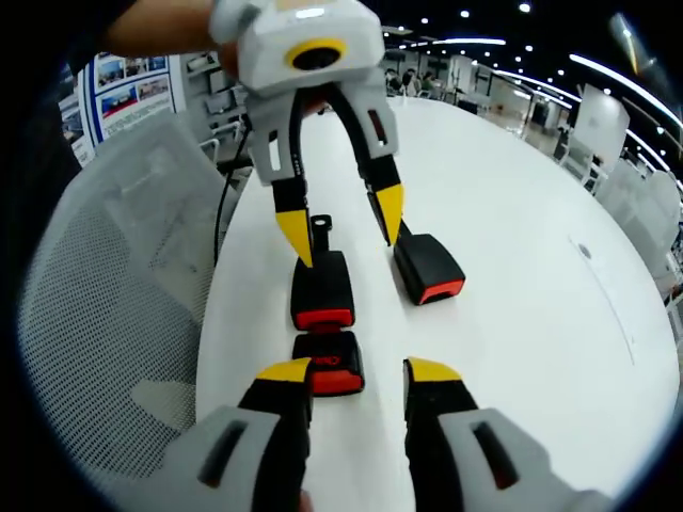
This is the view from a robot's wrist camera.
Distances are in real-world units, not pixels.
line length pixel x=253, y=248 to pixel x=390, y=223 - 17.0 cm
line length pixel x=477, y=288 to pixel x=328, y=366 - 17.7 cm
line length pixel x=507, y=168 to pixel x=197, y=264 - 70.9 cm
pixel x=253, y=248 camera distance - 25.4 cm
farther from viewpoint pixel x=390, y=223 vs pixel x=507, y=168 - pixel x=507, y=168
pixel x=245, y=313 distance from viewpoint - 19.7 cm
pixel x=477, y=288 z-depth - 21.6 cm
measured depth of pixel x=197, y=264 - 23.6 cm
